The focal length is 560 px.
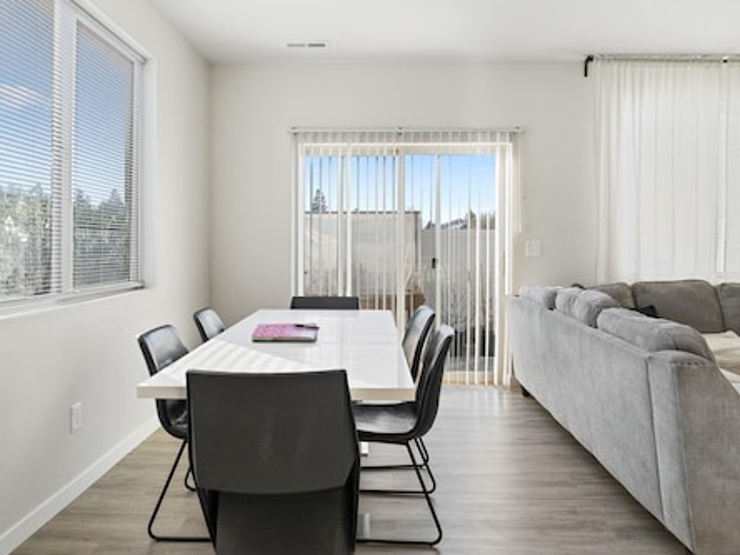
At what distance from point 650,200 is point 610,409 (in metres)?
2.69

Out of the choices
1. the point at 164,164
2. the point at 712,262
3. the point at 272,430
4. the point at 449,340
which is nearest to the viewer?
the point at 272,430

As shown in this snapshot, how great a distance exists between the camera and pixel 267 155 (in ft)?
15.3

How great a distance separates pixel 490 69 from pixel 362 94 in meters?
1.08

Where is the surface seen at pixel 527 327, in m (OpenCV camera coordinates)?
(1.06, 0.33, 3.81)

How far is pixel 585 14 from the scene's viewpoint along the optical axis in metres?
3.59

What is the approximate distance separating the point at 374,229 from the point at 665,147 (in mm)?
2438

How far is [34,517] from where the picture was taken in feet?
7.48

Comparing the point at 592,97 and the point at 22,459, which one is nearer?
the point at 22,459

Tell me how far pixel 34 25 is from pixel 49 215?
812 mm

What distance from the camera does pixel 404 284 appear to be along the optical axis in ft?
15.4

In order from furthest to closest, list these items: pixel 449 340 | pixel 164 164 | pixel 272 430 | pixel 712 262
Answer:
pixel 712 262
pixel 164 164
pixel 449 340
pixel 272 430

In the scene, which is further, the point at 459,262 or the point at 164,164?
the point at 459,262

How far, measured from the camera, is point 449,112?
4.61 metres

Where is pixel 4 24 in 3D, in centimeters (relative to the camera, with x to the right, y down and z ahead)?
(-143, -99, 215)

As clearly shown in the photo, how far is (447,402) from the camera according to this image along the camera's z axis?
416cm

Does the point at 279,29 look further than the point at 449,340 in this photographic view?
Yes

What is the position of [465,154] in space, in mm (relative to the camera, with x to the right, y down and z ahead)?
(796, -1029, 4641)

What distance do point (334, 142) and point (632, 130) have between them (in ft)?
7.96

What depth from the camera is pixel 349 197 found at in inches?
183

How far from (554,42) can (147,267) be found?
129 inches

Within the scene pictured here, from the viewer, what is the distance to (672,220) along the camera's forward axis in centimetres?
453

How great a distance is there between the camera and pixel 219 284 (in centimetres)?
471
